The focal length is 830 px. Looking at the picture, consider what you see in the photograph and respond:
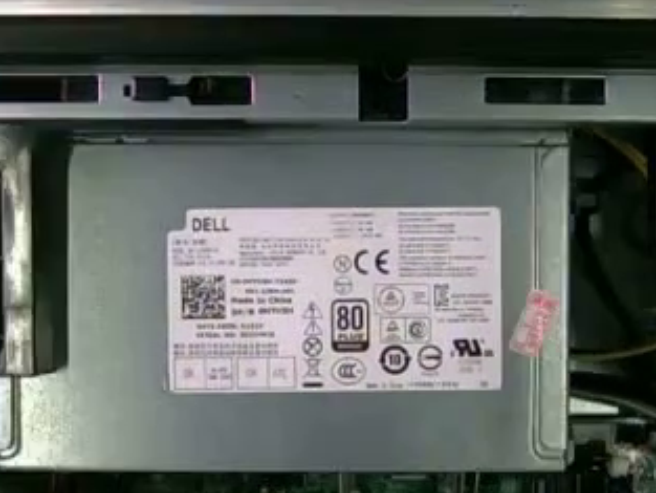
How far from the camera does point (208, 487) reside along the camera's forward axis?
1.079 ft

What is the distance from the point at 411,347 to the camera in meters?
0.193

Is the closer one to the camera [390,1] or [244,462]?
[244,462]

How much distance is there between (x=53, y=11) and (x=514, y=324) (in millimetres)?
255

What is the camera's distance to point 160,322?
7.56 inches

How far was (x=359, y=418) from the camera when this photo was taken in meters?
0.192

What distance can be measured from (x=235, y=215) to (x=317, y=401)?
0.047 meters

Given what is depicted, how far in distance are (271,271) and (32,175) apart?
57mm

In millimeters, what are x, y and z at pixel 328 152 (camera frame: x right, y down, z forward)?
(0, -21, 195)

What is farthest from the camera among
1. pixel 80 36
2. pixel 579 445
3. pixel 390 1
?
pixel 390 1

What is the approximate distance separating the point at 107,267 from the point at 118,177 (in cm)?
2.1

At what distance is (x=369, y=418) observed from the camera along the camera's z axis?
19.2cm

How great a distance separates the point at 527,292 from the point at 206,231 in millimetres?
76

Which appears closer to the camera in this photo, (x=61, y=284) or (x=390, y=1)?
(x=61, y=284)

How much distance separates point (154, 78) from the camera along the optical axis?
0.185 metres

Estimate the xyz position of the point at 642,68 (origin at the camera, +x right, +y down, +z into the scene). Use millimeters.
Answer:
(69, -39, 187)

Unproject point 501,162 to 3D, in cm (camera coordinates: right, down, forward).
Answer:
(4.0, -1.9, 19.6)

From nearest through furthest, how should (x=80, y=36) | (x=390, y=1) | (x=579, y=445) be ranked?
(x=80, y=36) < (x=579, y=445) < (x=390, y=1)

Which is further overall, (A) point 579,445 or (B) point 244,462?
(A) point 579,445

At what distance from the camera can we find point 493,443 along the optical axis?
19.2cm

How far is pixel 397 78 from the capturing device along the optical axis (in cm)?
18.9

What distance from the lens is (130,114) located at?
185mm

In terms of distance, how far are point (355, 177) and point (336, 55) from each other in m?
0.028
